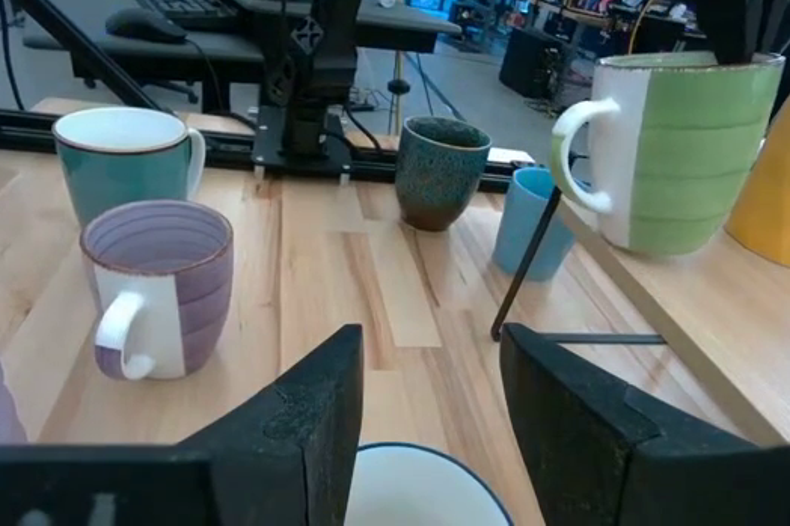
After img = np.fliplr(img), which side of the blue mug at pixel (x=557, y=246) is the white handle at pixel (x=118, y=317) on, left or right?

Right.

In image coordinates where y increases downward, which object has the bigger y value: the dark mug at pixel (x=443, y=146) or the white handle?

The white handle.

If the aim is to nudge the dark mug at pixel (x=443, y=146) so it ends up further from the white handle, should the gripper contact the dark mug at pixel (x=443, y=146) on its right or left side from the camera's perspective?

Left.

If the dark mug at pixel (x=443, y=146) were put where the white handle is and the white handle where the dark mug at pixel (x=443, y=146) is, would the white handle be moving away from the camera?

Yes.

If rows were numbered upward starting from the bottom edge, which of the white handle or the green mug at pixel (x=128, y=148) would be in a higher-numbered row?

The green mug.

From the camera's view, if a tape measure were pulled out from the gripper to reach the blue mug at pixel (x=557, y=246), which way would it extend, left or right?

Right.

